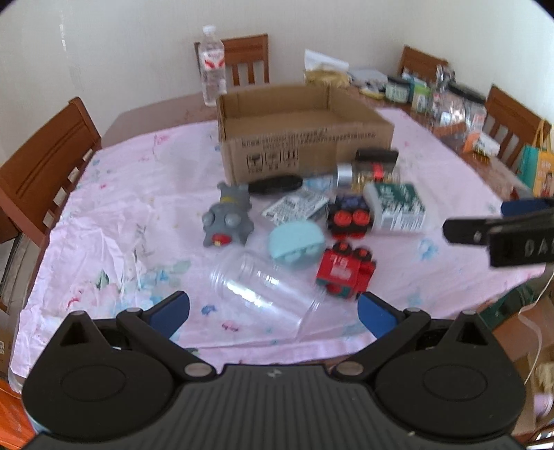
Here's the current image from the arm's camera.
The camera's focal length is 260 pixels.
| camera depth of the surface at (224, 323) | 8.7 in |
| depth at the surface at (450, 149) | 17.4 in |
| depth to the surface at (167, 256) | 10.7 in |
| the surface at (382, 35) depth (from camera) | 46.5 in |
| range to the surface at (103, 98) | 42.6 in |
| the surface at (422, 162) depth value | 15.8 in |
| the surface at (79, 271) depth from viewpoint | 10.1 in |
